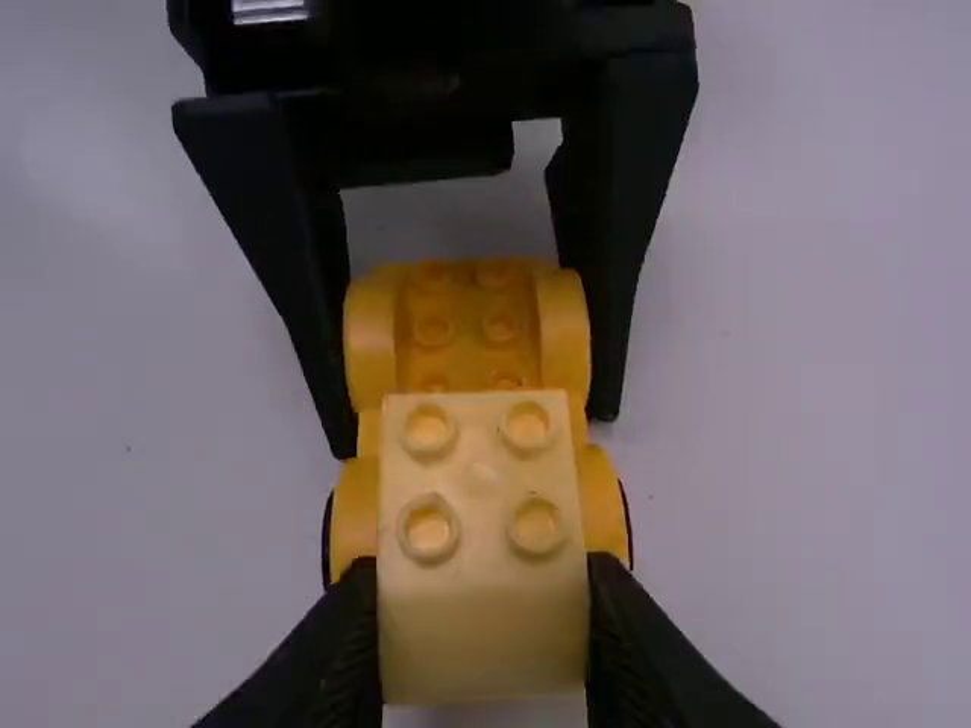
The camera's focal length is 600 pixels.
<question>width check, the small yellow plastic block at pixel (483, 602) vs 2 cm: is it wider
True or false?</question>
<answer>True.</answer>
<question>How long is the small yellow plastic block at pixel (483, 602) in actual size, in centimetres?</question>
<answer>Around 5 cm long.</answer>
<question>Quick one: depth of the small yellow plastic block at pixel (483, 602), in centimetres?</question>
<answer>Looks like 9 cm.</answer>
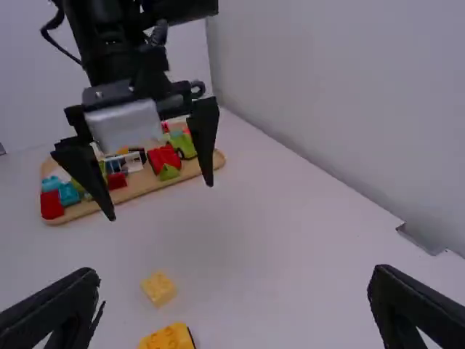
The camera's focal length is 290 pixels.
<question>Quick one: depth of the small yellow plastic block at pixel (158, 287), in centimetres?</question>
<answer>Looks like 37 cm.</answer>
